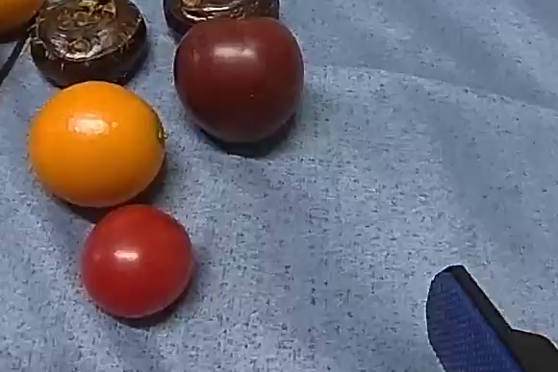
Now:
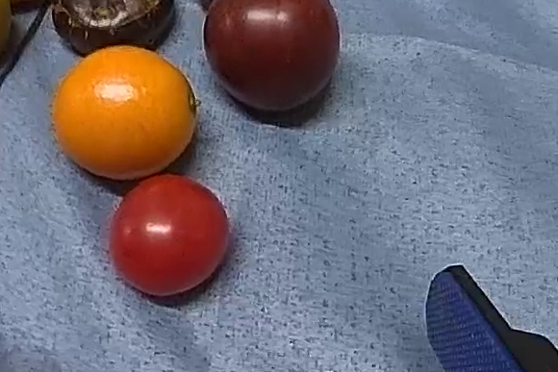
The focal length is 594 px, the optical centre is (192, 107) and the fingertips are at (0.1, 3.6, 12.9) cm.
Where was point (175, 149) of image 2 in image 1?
[144, 179]
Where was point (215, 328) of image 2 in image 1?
[181, 348]
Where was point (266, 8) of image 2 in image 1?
[232, 44]
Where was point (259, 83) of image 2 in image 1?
[225, 116]
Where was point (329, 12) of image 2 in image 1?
[293, 48]
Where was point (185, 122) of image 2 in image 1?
[153, 154]
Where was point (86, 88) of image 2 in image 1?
[60, 121]
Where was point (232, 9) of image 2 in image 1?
[201, 44]
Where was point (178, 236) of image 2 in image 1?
[145, 262]
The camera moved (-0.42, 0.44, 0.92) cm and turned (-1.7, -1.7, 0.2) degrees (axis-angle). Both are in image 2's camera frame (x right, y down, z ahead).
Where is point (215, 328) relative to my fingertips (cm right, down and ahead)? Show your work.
In image 1: (181, 348)
Lens distortion: too large to triangulate
Depth ≈ 14.2 cm
Right of the camera ≈ 0.6 cm
Down from the camera ≈ 5.6 cm
Offset = (right, down, depth) - fingertips = (0.6, 5.6, 14.2) - (0.1, 3.6, 12.9) = (0.5, 2.0, 1.3) cm
Between the fingers? no
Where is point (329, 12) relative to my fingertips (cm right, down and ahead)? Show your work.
In image 1: (293, 48)
Lens distortion: too large to triangulate
Depth ≈ 17.0 cm
Right of the camera = (x - centre x) · depth / focal length = (329 - 192) · 17.0 / 594 = 3.9 cm
Down from the camera = (y - centre y) · depth / focal length = (12 - 107) · 17.0 / 594 = -2.7 cm
Offset = (right, down, depth) - fingertips = (3.9, -2.7, 17.0) - (0.1, 3.6, 12.9) = (3.8, -6.3, 4.1) cm
Between the fingers? no
